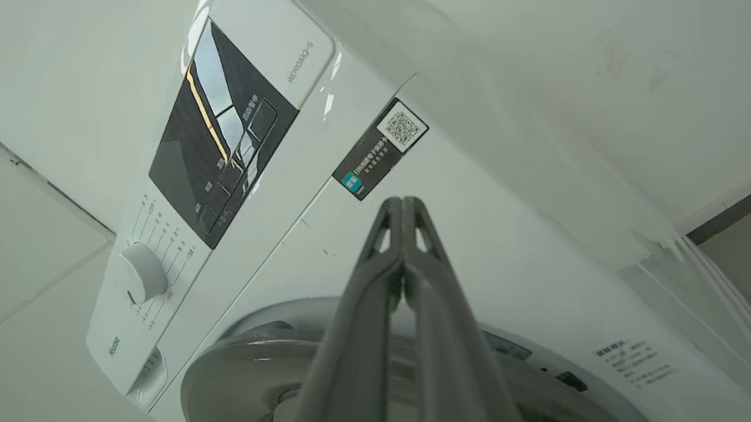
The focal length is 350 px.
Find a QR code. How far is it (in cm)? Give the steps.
Pixel: (402, 128)
Endpoints: (387, 114), (415, 141)
Span in the image = √((415 − 387)² + (141 − 114)²) = 39 px
Real span ≈ 2.1 cm
Depth = focal length × real span / span in the image = 350 × 2.1 / 39 = 18.8 cm
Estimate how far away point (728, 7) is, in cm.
58.2
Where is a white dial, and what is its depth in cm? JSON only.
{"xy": [141, 273], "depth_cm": 30.7}
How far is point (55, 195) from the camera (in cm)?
113.9
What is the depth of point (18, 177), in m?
1.113
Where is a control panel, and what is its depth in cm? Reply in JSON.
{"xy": [223, 142], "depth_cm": 23.5}
